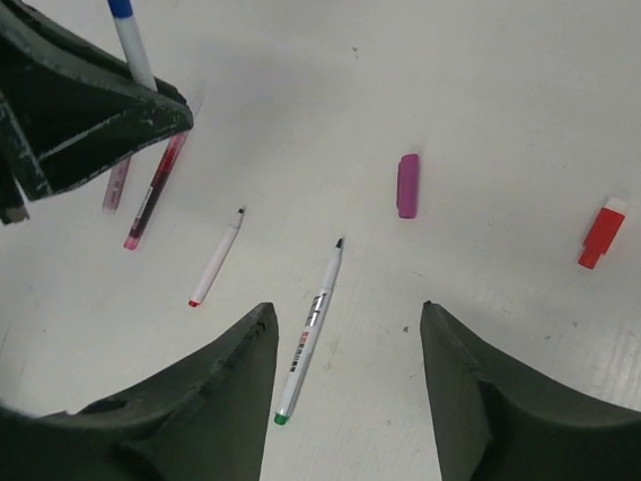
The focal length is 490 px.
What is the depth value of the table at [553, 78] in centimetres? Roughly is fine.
29
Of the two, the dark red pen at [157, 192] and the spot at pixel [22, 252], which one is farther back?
spot at pixel [22, 252]
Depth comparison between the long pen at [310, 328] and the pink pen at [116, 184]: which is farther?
pink pen
